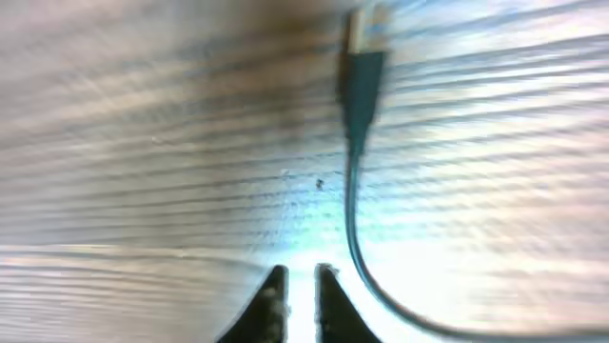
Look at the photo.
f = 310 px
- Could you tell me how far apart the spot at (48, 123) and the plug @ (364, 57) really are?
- Roughly 12.7cm in a straight line.
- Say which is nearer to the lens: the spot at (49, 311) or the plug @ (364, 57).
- The plug @ (364, 57) is the nearer one.
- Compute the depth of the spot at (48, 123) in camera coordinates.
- Roughly 12.4cm.
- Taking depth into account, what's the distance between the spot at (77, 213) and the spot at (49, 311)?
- My estimate is 7.7cm.
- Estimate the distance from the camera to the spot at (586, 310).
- It's 15.4cm away.
